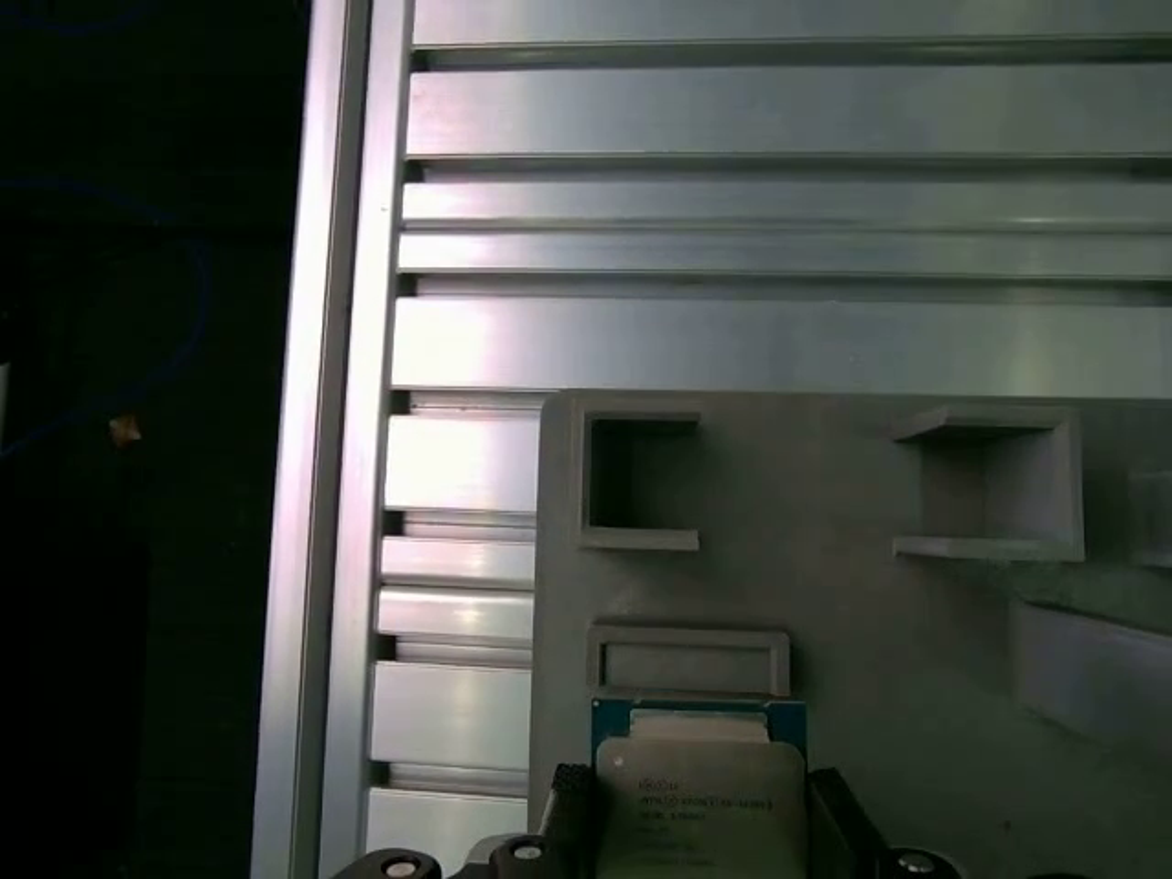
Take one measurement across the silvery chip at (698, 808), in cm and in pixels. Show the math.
Actual size ~ 3.4 cm
Endpoints: (608, 808), (804, 808)
Size in pixels = 804 - 608 = 196 px
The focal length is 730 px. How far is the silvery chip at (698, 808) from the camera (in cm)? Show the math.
Distance = focal length * actual size / size in pixels = 730 * 3.4 / 196 = 12.7 cm
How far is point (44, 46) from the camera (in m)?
1.166
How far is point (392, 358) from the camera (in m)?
0.240
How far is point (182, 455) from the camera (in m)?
1.084
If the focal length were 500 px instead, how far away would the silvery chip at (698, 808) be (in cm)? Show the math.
Distance = focal length * actual size / size in pixels = 500 * 3.4 / 196 = 8.7 cm
